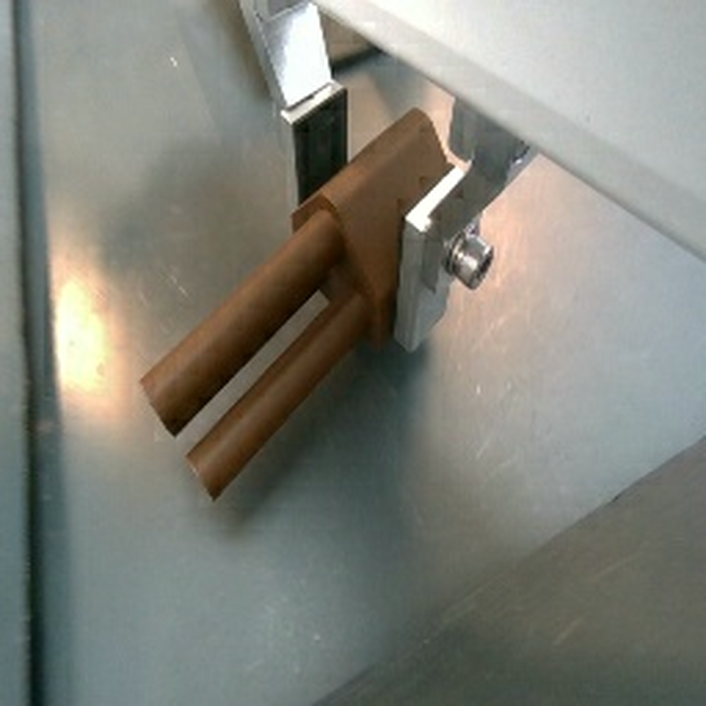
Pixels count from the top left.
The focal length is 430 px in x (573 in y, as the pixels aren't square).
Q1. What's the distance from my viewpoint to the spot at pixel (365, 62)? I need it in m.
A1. ~0.242 metres

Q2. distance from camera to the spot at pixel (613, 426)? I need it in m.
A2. ~0.142 metres

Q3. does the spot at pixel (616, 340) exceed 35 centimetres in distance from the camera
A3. no

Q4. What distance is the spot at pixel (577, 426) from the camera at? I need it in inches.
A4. ~5.6 inches

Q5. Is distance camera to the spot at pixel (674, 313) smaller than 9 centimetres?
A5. no

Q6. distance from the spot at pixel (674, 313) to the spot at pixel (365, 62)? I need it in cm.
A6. ~17.9 centimetres

